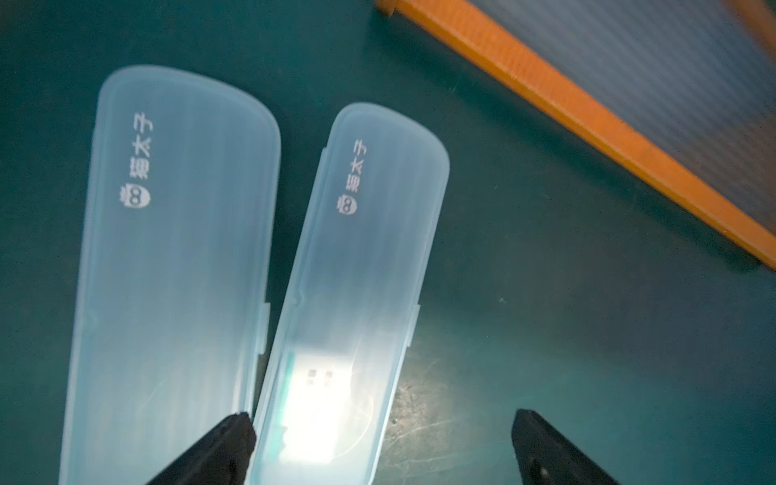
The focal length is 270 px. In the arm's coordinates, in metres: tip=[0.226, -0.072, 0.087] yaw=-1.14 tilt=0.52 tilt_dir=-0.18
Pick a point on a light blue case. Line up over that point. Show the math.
Light blue case: pixel (171, 330)
Spot straight below the gripper: (347, 348)
Gap right in the image: about -0.088 m
Gap up in the image: about 0.016 m
Image right, in the arm's axes = (cos(yaw), sin(yaw)) = (cos(-1.14), sin(-1.14)) = (0.418, -0.909)
Image up, in the arm's axes = (-sin(yaw), cos(yaw)) = (0.909, 0.418)
Move = gap right * image right + gap up * image up = -0.088 * (0.418, -0.909) + 0.016 * (0.909, 0.418) = (-0.022, 0.087) m
Goal = tip + move = (0.226, -0.072) + (-0.022, 0.087) = (0.204, 0.015) m
Distance to move = sqrt((-0.022)^2 + 0.087^2) = 0.090 m
Lined up already (within 0.02 m)? 0.090 >= 0.02, so no
